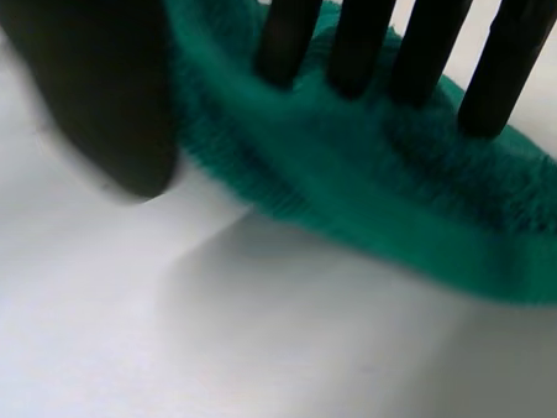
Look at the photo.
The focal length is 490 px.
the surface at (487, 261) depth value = 0.218 metres.
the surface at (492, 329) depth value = 0.211 metres.
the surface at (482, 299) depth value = 0.219 metres.
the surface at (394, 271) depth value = 0.235 metres.
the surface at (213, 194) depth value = 0.283 metres.
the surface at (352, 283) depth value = 0.236 metres.
